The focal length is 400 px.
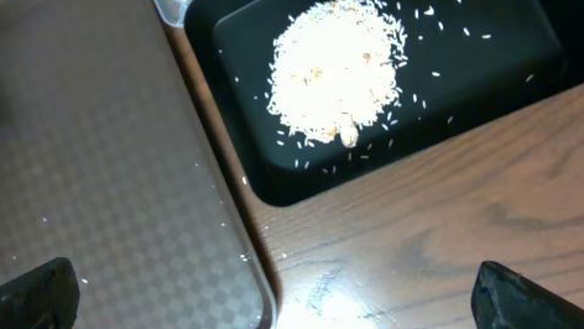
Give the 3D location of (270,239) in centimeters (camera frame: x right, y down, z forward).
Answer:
(-2.0, 6.6, 35.7)

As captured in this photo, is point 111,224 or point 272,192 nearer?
point 272,192

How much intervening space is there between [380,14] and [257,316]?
28.1 centimetres

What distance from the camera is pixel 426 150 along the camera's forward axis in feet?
1.043

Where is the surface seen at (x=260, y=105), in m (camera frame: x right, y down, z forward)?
(-0.028, -0.052, 0.352)

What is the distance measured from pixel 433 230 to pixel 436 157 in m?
0.059

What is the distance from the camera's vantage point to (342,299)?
34.9 centimetres

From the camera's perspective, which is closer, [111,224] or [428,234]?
[428,234]

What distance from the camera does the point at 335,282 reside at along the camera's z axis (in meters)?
0.349

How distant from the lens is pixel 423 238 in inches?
13.19

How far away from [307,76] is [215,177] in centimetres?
12.1

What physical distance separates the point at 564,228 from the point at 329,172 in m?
0.183

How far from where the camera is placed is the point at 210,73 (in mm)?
342

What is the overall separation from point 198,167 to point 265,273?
113 millimetres

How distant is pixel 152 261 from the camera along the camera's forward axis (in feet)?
1.236

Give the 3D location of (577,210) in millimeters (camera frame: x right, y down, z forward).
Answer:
(215, 35, 315)

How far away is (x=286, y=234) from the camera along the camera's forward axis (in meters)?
0.354

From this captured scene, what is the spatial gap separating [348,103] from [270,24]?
98 millimetres

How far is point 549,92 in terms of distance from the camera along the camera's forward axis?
12.30 inches

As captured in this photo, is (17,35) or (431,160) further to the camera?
(17,35)

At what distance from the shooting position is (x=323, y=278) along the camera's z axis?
351mm
